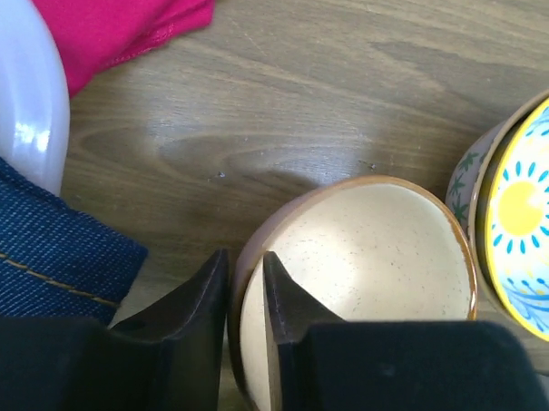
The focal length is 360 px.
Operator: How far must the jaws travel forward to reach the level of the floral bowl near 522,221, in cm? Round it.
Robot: 4
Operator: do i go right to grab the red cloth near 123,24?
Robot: no
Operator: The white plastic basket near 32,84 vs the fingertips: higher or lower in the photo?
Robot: higher
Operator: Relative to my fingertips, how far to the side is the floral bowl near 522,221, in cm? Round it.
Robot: right: 16
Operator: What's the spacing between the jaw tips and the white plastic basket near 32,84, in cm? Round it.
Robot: 10
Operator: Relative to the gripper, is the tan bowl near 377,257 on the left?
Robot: no
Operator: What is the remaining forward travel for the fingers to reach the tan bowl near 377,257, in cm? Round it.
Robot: 2
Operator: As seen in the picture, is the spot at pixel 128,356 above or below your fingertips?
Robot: below
